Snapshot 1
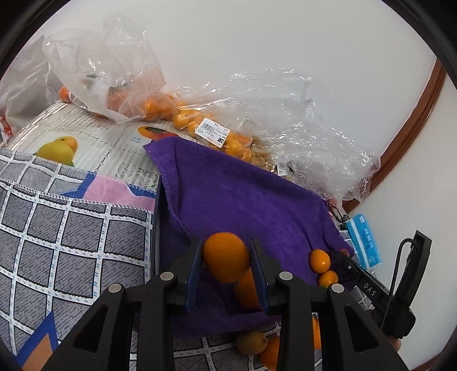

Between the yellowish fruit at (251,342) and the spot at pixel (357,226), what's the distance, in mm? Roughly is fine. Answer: 433
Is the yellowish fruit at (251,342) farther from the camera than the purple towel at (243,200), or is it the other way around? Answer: purple towel
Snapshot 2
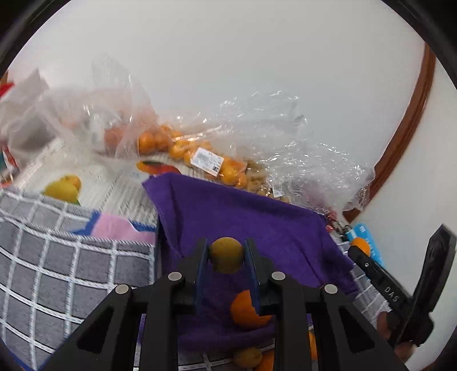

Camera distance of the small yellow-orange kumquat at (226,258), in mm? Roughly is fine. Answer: 110
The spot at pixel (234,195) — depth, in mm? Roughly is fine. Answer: 275
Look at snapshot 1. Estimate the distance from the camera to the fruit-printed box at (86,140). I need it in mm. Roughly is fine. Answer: 166
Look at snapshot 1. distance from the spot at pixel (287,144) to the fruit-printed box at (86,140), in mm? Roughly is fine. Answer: 353
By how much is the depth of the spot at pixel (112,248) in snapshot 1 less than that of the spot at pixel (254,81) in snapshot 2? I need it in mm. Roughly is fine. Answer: 203
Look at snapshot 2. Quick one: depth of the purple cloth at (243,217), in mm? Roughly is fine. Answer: 282
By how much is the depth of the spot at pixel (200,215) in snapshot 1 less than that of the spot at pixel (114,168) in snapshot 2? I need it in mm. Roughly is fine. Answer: 41
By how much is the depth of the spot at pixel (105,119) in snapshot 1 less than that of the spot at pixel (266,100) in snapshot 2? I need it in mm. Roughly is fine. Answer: 72
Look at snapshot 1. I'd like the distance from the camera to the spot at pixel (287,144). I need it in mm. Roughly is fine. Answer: 333
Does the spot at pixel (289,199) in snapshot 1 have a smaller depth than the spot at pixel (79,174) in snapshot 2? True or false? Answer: false
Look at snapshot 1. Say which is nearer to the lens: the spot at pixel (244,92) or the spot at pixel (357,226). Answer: spot at pixel (244,92)
